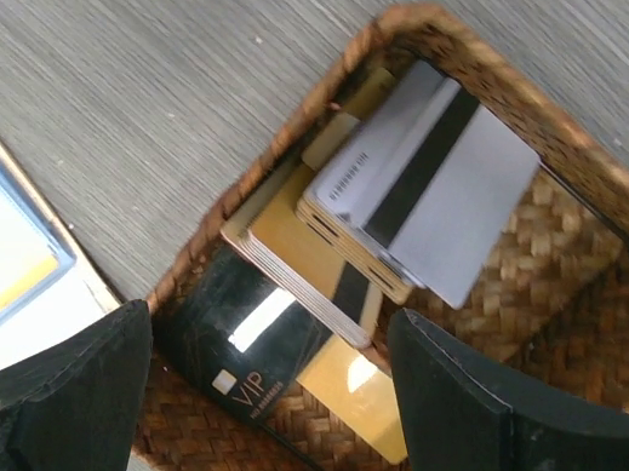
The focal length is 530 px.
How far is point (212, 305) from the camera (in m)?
0.256
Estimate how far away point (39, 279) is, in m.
0.268
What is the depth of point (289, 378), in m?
0.256
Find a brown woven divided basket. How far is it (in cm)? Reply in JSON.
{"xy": [613, 308], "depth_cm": 21.5}
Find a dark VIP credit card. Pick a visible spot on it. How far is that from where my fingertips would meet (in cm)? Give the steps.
Where the fingertips would meet: pixel (268, 311), depth ≈ 14.9 cm
Dark VIP credit card: pixel (239, 340), depth ≈ 25.6 cm
Ahead = object depth - fingertip depth = 25.6 - 14.9 = 10.7 cm
Right of the fingertips ≈ -1.6 cm
Down from the fingertips ≈ 2.6 cm
Straight-line distance = sqrt(ahead^2 + right^2 + down^2) = sqrt(10.7^2 + (-1.6)^2 + 2.6^2) = 11.1 cm
